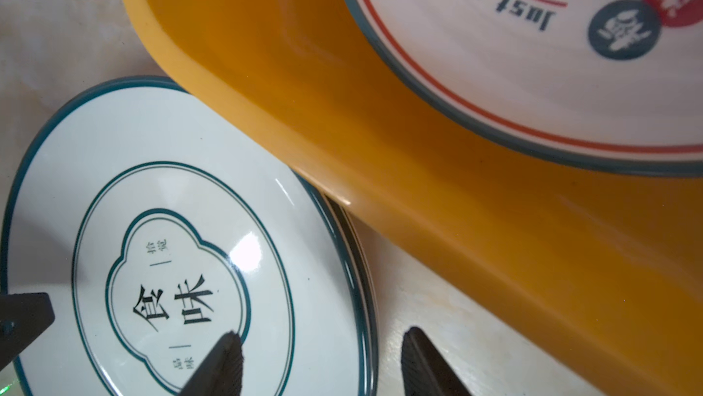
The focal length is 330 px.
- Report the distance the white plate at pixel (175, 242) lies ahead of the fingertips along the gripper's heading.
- 6.6 centimeters
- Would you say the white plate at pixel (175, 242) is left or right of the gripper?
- left
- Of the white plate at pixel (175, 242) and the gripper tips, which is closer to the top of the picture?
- the white plate at pixel (175, 242)
